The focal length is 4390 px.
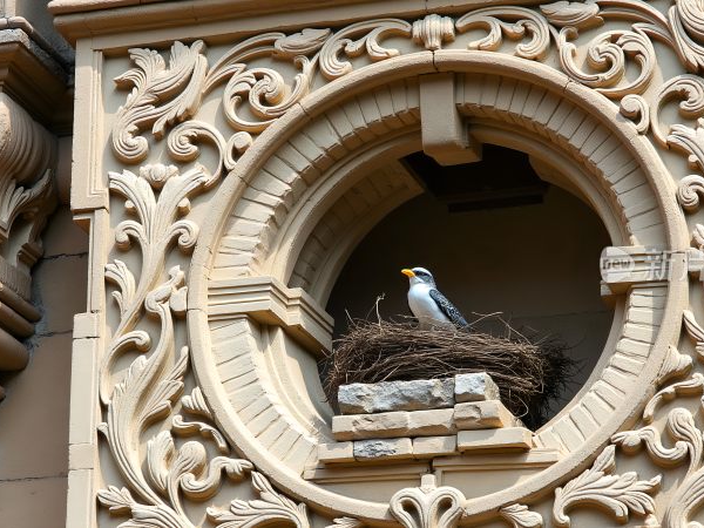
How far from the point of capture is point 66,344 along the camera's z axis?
17167 millimetres

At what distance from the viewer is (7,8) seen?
17403 mm

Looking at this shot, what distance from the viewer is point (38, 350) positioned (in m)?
17.2

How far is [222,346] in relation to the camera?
52.2 feet

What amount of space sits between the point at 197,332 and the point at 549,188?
286cm

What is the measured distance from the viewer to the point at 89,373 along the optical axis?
52.2 feet

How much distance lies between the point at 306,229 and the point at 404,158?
2.63 feet

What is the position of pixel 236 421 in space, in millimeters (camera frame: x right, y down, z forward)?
(-410, 560, 15567)

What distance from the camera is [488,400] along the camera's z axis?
1507 centimetres

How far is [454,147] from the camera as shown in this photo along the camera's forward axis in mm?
16169

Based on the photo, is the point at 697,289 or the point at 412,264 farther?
the point at 412,264

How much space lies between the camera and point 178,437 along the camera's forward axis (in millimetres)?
15694

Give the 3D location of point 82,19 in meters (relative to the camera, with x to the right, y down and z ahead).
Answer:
(-1.03, -0.93, 16.76)

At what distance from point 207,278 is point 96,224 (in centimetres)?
54

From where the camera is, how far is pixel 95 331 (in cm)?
1602

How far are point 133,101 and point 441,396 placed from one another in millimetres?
2049

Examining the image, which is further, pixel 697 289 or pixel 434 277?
pixel 434 277

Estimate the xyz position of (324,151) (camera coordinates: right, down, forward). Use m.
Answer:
(-0.10, -0.41, 16.25)

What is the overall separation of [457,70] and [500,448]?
1.72 metres

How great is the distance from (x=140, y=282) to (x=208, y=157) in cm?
61
